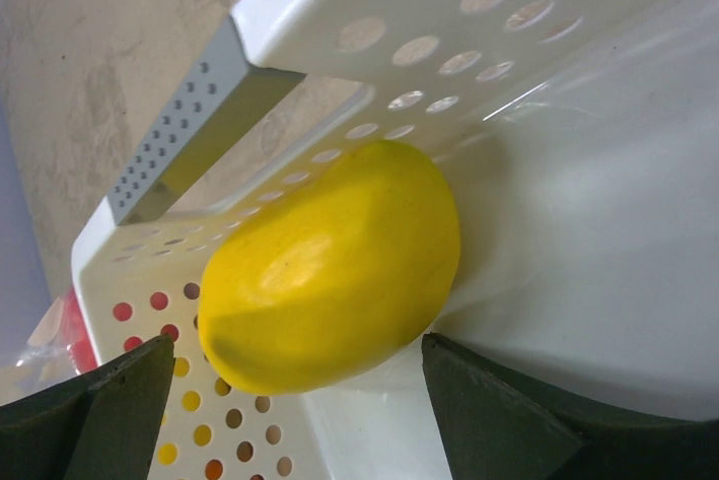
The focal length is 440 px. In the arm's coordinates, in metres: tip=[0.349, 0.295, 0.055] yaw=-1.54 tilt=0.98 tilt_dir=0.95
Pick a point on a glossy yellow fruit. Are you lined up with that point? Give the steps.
Glossy yellow fruit: pixel (333, 267)
Where the gripper would land if lowered straight down: (298, 320)
Error right in the picture: about 0.029 m
Error up in the picture: about 0.029 m
Picture right, in the arm's axes = (cos(yaw), sin(yaw)) = (cos(-1.54), sin(-1.54)) = (0.031, -1.000)
Picture up, in the arm's axes = (-sin(yaw), cos(yaw)) = (1.000, 0.031)
Move = error right * picture right + error up * picture up = 0.029 * (0.031, -1.000) + 0.029 * (1.000, 0.031) = (0.030, -0.028) m
Goal = tip + move = (0.349, 0.295) + (0.030, -0.028) = (0.379, 0.267) m
Length of the move = sqrt(0.030^2 + (-0.028)^2) = 0.041 m
Lined up (within 0.02 m)? 0.041 >= 0.02, so no
